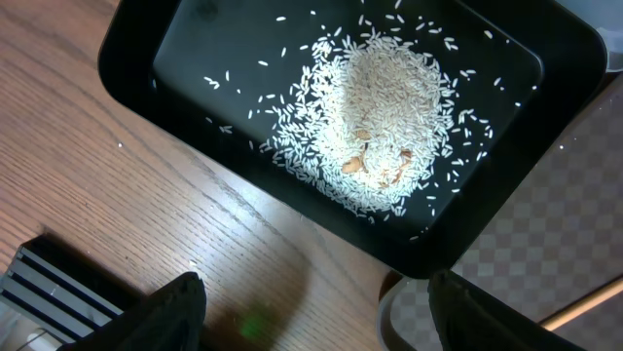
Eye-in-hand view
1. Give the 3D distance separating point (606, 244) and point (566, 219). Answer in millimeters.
39 mm
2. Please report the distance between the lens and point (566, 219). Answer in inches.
9.6 in
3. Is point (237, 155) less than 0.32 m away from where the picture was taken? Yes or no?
Yes
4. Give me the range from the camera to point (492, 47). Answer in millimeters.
219 mm
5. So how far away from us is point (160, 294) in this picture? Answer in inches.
3.1 in
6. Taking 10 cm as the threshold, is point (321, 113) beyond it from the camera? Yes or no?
Yes
